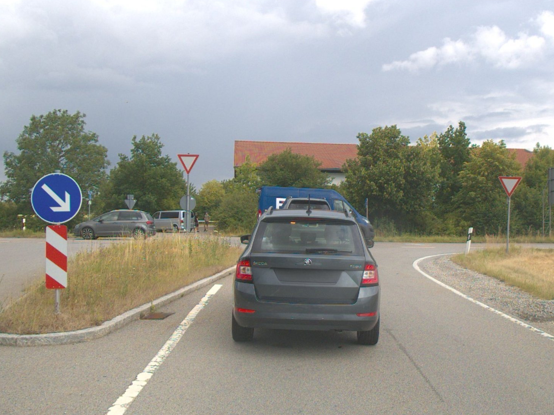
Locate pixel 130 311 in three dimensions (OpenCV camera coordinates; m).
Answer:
(-1.91, 1.29, 8.12)

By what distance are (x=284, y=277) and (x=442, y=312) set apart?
416 cm

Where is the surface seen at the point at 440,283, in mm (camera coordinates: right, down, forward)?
(3467, 1545, 12932)

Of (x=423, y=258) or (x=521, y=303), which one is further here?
(x=423, y=258)

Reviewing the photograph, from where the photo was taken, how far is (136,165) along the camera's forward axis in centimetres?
5961

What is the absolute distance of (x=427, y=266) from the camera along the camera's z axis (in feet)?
57.3

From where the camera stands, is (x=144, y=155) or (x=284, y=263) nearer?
(x=284, y=263)

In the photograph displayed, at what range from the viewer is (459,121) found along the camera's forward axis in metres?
55.2

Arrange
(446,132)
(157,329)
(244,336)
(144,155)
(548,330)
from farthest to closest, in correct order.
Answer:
1. (144,155)
2. (446,132)
3. (548,330)
4. (157,329)
5. (244,336)

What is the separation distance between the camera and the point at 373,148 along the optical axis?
154 ft

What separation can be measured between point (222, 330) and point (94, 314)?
1.53 meters

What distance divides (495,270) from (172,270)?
27.5ft

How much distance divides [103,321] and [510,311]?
6619mm

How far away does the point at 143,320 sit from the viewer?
26.2 feet

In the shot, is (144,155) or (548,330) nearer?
(548,330)

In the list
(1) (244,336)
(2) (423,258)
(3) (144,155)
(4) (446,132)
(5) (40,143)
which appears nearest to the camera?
(1) (244,336)

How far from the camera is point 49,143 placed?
4429cm

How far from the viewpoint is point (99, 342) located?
22.3ft

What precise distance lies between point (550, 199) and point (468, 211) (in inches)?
276

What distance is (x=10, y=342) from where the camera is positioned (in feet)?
22.7

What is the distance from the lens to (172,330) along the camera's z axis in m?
7.41

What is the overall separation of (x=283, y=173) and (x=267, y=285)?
45.8 metres

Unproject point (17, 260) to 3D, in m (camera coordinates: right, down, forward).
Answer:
(-6.97, 1.36, 16.91)
